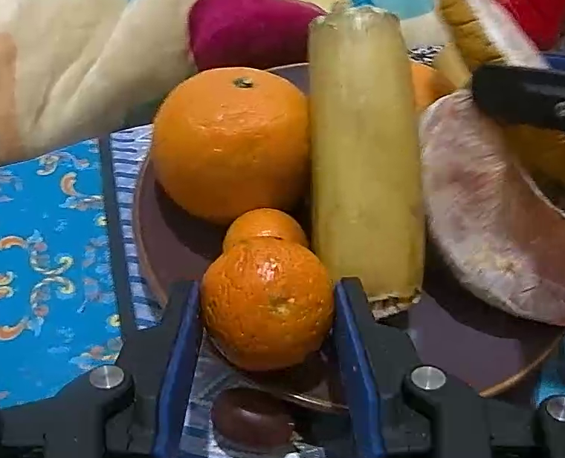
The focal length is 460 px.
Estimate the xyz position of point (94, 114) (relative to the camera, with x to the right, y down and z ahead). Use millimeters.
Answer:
(-156, -92, 346)

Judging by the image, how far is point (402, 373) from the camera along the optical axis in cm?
8.5

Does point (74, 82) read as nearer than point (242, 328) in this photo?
No

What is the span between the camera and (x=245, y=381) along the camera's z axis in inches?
5.38

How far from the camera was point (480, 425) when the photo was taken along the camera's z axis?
0.067m

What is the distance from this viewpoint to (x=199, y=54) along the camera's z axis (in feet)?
1.171

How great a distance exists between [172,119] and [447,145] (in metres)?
0.097

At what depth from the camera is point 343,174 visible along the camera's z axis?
5.43 inches

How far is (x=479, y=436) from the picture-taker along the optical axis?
0.212 ft

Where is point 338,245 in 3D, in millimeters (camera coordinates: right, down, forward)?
(17, 5, 137)

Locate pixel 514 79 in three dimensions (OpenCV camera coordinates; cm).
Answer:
(7.4, -4.6, 12.6)

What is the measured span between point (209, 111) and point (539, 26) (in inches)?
21.48

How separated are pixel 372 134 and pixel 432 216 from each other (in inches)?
1.49

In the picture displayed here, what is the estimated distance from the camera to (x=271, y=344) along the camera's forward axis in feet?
0.361

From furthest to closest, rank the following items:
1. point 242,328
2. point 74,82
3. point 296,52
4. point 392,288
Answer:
point 296,52 > point 74,82 > point 392,288 > point 242,328

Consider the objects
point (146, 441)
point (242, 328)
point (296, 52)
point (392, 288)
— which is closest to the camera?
point (146, 441)

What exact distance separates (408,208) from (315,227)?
0.098ft

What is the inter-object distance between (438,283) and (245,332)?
0.092 meters

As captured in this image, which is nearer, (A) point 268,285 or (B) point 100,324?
(A) point 268,285

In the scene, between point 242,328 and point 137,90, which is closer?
point 242,328

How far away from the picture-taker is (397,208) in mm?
136

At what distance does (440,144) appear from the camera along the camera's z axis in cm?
15.0
